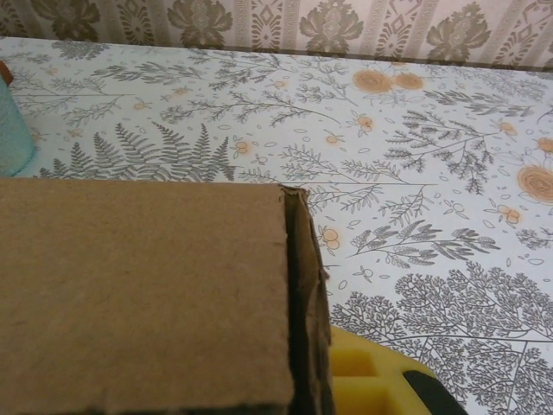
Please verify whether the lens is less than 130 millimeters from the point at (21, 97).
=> no
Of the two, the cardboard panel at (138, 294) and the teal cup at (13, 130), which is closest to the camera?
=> the cardboard panel
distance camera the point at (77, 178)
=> roughly 255 millimeters
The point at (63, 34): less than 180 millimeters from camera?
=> no
